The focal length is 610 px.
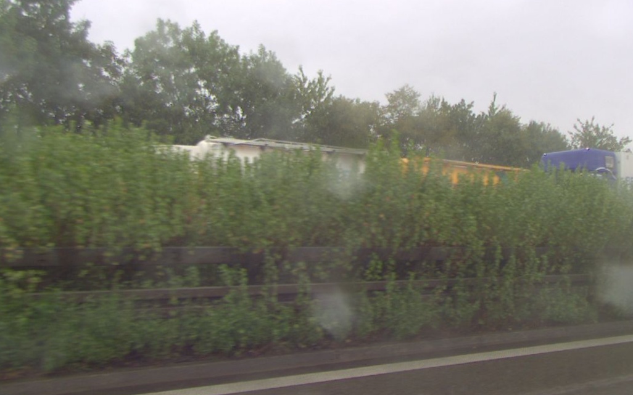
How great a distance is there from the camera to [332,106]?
34953 millimetres

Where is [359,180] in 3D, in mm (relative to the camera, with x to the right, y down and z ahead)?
(608, -234, 8651)

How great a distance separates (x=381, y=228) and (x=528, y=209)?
252 centimetres

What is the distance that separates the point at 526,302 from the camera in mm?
9017

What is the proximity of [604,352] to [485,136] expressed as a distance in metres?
30.4

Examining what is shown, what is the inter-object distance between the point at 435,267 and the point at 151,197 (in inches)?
161

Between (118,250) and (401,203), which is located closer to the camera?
(118,250)

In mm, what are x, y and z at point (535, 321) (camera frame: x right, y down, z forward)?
(3251, 1769, 8970)

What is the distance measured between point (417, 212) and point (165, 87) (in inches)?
960

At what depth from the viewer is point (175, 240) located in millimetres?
6816

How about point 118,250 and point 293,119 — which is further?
point 293,119

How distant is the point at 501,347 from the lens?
7983 millimetres

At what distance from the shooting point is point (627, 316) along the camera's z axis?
969 centimetres

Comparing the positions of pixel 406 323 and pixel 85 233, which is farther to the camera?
pixel 406 323

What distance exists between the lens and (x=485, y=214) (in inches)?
344

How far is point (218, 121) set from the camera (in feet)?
104

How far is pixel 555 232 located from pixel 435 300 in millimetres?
2422

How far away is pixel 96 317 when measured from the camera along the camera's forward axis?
5751 mm

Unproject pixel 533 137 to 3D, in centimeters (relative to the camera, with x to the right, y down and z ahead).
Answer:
(1492, -401, 4225)

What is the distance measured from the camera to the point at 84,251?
6.00 meters

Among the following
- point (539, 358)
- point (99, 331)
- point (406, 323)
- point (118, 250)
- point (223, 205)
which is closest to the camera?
point (99, 331)

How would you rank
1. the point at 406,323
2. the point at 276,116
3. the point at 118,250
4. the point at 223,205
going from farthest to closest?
1. the point at 276,116
2. the point at 406,323
3. the point at 223,205
4. the point at 118,250

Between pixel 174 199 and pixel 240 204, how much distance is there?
2.64 ft
